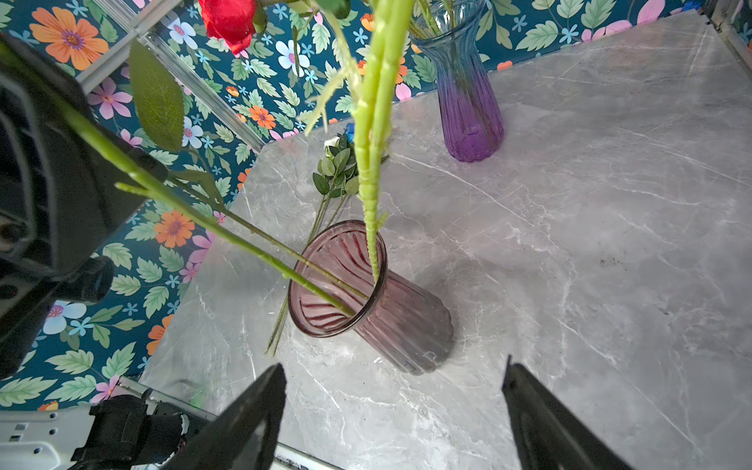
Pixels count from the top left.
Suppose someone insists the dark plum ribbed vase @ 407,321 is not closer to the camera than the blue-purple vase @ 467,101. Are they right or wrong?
wrong
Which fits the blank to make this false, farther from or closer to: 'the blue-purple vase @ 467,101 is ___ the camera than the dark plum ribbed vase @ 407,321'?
closer to
